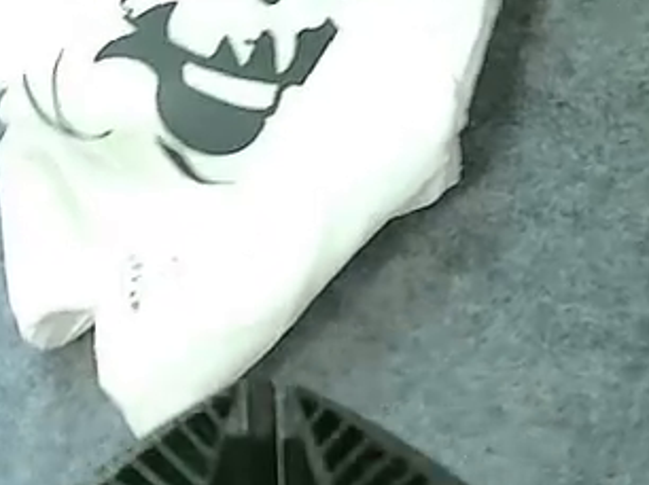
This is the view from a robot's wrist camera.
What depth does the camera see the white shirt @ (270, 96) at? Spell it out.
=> twenty-six centimetres
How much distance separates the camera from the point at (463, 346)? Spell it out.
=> twenty-six centimetres
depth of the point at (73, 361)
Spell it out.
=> twenty-nine centimetres
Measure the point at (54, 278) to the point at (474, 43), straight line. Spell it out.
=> fourteen centimetres
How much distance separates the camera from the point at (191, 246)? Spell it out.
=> twenty-six centimetres
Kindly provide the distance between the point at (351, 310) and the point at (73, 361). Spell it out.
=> nine centimetres
